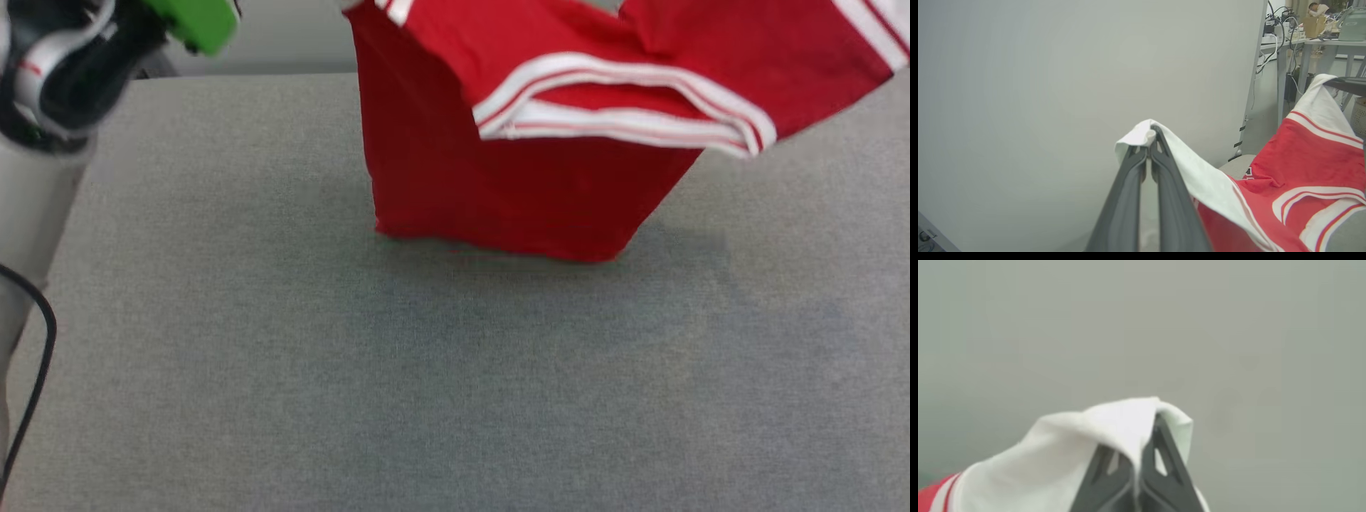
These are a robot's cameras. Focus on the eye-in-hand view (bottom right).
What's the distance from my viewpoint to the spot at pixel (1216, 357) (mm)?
~488 mm
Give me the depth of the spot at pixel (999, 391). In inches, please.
~26.3 in
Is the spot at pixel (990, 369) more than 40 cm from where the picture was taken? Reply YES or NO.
YES
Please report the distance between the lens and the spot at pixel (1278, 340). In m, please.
~0.450 m
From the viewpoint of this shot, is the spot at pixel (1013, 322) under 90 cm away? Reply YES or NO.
YES
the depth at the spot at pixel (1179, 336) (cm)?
~49.5 cm
